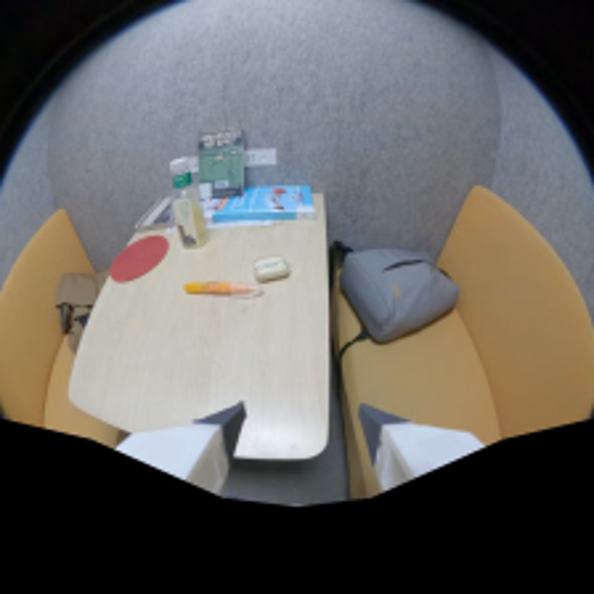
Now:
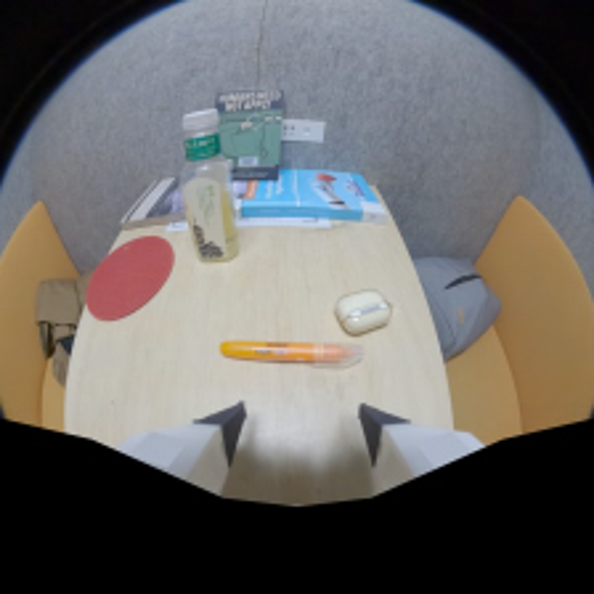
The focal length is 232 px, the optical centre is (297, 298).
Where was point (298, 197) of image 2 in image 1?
[251, 206]
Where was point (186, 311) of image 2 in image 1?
[171, 273]
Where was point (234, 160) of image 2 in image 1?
[212, 183]
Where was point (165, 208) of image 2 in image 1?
[165, 217]
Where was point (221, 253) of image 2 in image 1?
[195, 243]
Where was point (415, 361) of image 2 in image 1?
[302, 299]
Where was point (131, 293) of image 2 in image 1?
[140, 266]
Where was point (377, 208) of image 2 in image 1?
[309, 208]
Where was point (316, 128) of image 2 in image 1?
[270, 154]
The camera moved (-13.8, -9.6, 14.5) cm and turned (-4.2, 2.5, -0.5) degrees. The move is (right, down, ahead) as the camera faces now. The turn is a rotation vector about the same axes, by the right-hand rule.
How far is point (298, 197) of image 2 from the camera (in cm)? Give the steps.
In image 1: (251, 206)
Lens distortion: too large to triangulate
Depth ≈ 38.1 cm
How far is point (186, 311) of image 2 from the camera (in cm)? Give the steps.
In image 1: (171, 273)
Lens distortion: too large to triangulate
Depth ≈ 24.9 cm
